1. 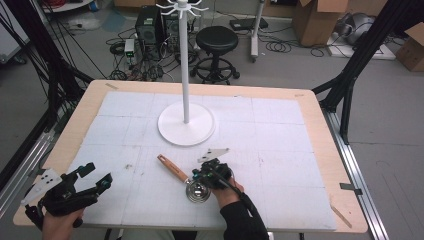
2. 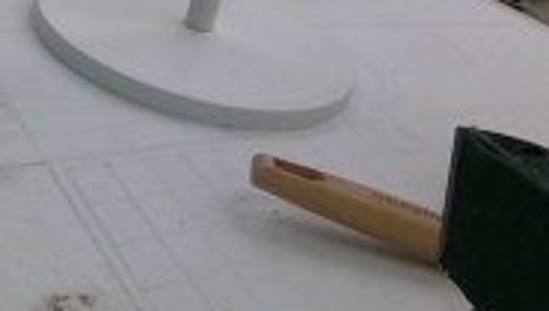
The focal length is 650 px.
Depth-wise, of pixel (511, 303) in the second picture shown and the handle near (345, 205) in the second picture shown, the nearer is pixel (511, 303) in the second picture shown.
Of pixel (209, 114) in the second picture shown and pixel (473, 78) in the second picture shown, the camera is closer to pixel (209, 114) in the second picture shown.
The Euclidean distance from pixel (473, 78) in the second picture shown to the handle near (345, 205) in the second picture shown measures 28.4 centimetres.
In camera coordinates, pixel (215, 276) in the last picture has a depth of 24.5 centimetres.
